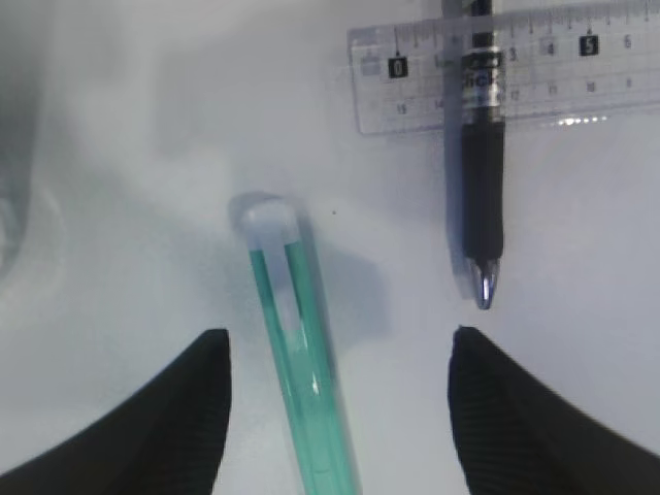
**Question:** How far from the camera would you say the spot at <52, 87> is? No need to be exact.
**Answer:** Somewhere near 145 mm.

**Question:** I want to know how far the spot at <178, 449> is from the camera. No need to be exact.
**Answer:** Around 83 mm.

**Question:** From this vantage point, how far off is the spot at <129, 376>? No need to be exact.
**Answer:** 158 mm from the camera.

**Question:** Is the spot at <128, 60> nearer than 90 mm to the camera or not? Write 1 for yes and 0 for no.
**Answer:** 0

